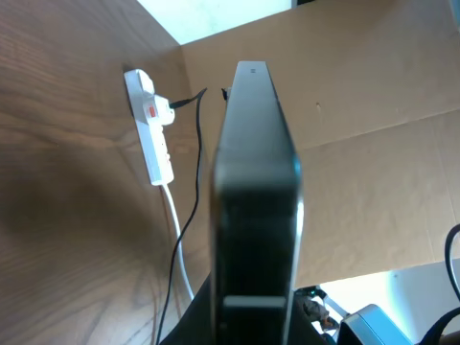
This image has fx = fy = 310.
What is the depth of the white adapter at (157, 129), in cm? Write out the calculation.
Physical size: about 20.1 cm
Edges: (142, 71), (171, 181)
Size in pixels = sqrt((171 - 142)^2 + (181 - 71)^2) = 114 px
Depth = focal length * physical size / size in pixels = 310 * 20.1 / 114 = 54.7 cm
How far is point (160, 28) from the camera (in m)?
0.819
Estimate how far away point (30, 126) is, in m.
0.309
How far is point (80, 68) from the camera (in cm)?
42.0
